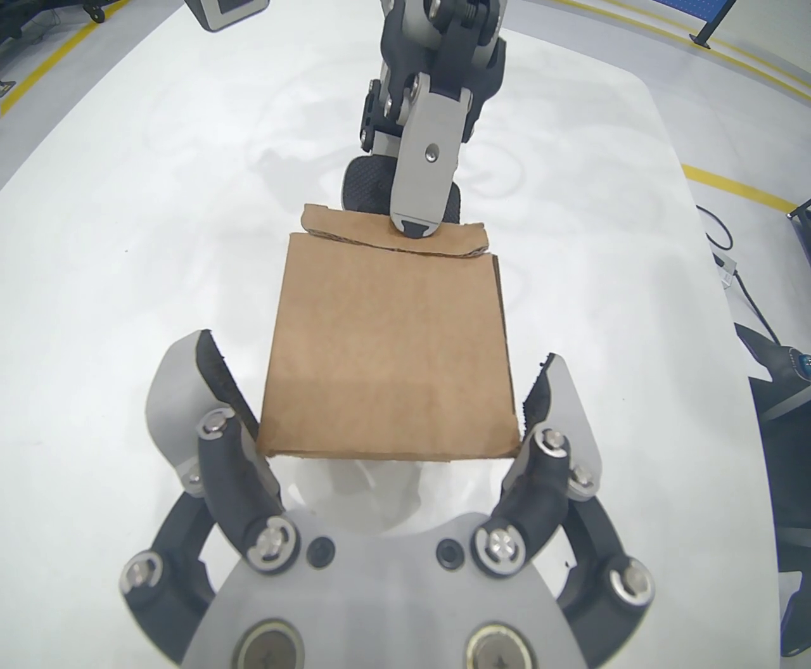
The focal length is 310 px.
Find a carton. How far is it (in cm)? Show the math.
Position in the image: (386, 367)
Edge pixels: (273, 344), (507, 355)
Size in pixels = sqrt((507 - 273)**2 + (355 - 344)**2) = 234 px
Physical size ~ 7.9 cm
Depth = focal length * physical size / size in pixels = 310 * 7.9 / 234 = 10.5 cm
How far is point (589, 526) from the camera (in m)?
0.072
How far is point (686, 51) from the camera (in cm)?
180.0
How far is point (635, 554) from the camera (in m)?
0.158
